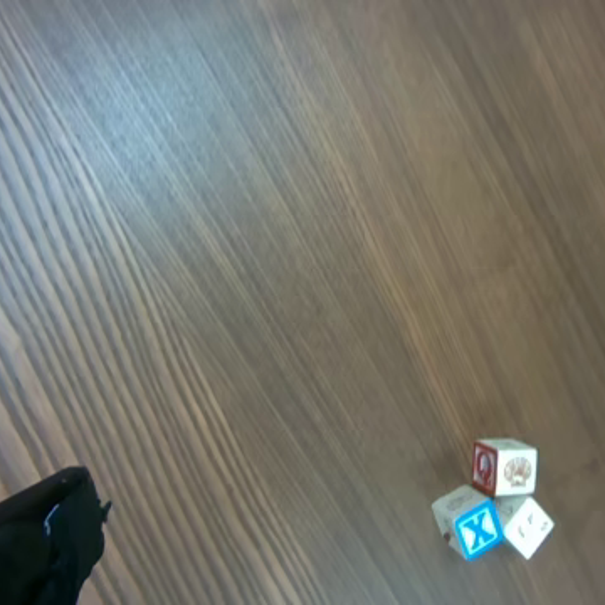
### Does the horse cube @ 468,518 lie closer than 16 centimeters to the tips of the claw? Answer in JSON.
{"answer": false}

